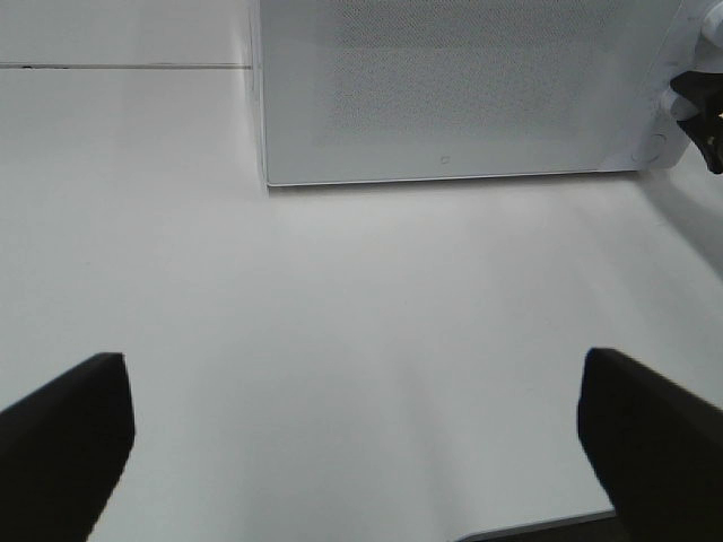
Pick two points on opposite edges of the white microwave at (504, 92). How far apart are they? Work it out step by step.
Physical size ≈ 36.2 cm
Edge pixels: (254, 92), (664, 92)
Size in pixels = 664 − 254 = 410 px
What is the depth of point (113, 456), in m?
0.111
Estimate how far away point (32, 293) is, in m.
0.430
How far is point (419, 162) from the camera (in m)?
0.513
